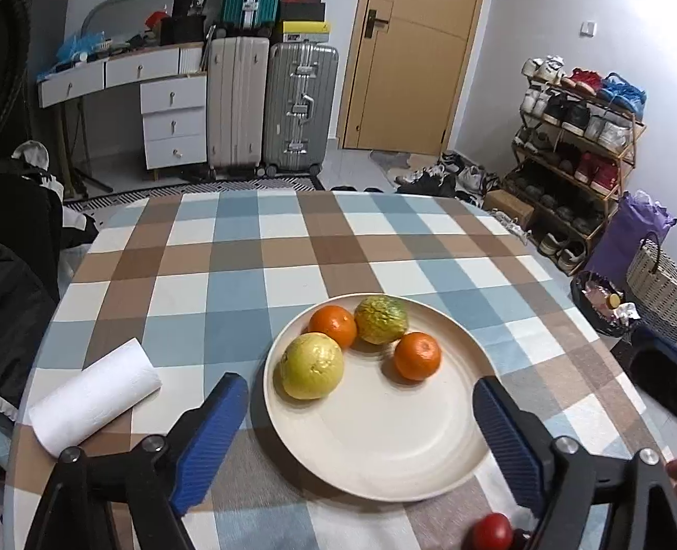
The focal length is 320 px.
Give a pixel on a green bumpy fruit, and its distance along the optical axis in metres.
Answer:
[382,320], 0.321 metres

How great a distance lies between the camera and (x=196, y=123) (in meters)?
1.638

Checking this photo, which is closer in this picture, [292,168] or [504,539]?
[504,539]

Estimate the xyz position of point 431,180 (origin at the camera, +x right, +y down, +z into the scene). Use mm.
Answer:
(614, -643, 2049)

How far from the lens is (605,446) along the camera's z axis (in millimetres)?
253

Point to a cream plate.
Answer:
(395, 458)

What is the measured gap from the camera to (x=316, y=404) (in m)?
0.287

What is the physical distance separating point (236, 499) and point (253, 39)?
192.4 cm

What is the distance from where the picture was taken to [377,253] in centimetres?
50.5

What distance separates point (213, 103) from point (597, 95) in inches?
84.77

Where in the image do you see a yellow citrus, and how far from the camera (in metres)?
[312, 366], 0.262 metres

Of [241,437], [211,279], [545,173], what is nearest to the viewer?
[241,437]

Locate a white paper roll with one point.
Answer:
(93, 398)

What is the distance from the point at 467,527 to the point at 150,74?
2156 millimetres

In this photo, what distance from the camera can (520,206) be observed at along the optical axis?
170.5 centimetres

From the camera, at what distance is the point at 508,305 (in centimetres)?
44.4

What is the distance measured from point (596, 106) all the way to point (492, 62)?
1.326m

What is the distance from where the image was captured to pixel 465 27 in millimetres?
1952

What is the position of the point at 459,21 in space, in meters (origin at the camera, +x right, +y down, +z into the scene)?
(0.949, -2.126, 1.916)

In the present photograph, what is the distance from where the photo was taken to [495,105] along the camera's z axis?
225.6cm

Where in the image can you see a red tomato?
[492,532]

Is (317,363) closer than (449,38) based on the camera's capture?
Yes
